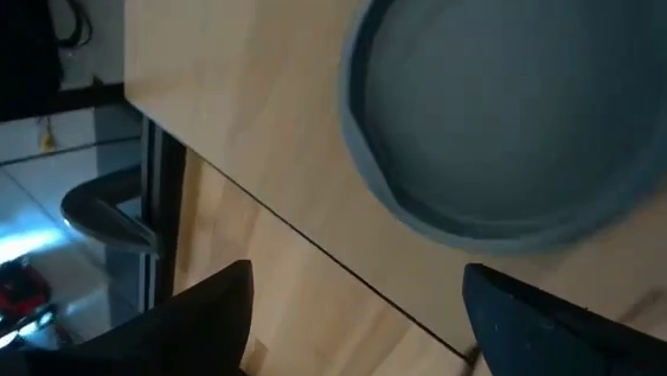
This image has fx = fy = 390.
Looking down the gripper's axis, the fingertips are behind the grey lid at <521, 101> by 3.7 centimeters.
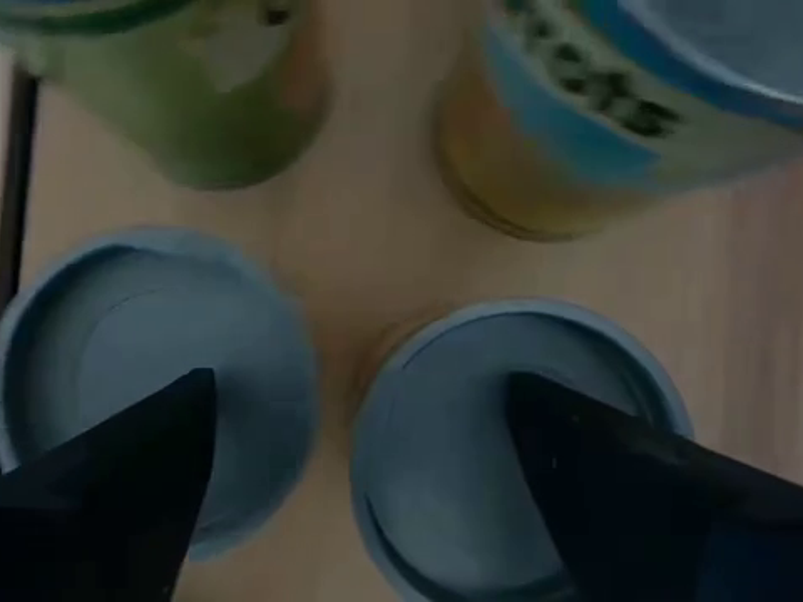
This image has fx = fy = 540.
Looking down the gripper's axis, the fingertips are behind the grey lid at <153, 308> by 1.1 centimeters.
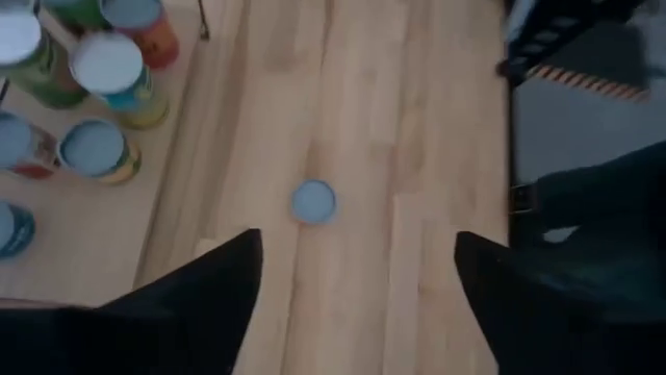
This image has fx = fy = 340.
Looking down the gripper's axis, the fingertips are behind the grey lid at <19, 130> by 25.2 centimeters.
